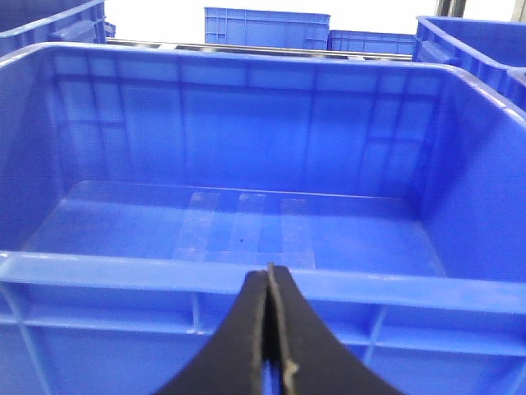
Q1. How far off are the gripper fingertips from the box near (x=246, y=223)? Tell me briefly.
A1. 29.3 cm in a straight line.

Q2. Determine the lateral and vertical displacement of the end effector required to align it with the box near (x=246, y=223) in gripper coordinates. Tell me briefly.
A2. Move the gripper 1.7 cm left and 10.5 cm down.

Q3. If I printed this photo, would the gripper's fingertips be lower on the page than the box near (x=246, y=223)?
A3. Yes.

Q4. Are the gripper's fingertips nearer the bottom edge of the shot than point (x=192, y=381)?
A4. No.

